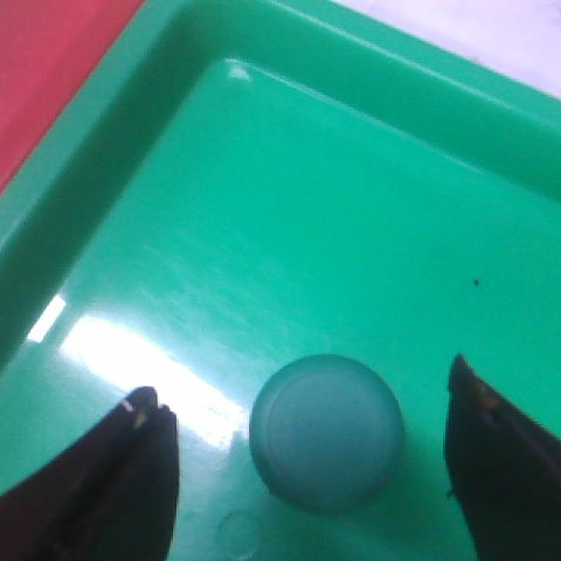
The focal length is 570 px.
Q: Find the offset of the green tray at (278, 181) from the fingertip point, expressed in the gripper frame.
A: left 1.2 centimetres, up 1.8 centimetres, forward 14.9 centimetres
